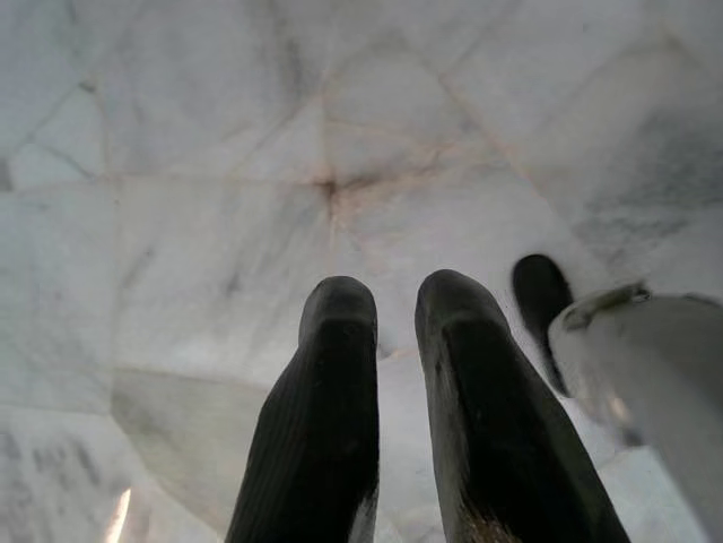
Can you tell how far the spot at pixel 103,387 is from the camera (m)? around 0.800 m
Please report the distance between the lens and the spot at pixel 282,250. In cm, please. around 70.2 cm
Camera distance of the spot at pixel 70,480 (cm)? around 81.6 cm
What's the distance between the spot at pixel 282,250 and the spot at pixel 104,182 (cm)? around 37.6 cm
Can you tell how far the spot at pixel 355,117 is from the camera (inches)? around 26.6 in
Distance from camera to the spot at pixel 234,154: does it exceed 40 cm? yes
